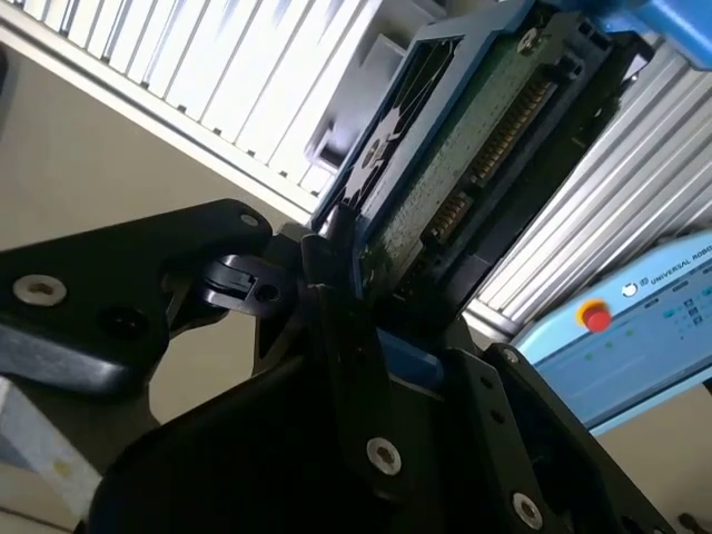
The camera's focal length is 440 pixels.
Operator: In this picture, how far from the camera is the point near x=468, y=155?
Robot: 0.107 m
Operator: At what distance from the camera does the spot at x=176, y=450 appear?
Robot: 0.061 m
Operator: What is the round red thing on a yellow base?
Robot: It is an emergency stop button.
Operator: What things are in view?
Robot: Black gripper, device with circuit board, blue control panel, ridged metal surfaces
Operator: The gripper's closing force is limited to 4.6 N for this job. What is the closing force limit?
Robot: The closing force limit is 4.6 N.
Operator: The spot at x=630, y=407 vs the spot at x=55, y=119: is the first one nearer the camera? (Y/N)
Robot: Y
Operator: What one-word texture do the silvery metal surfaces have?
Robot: Ridged
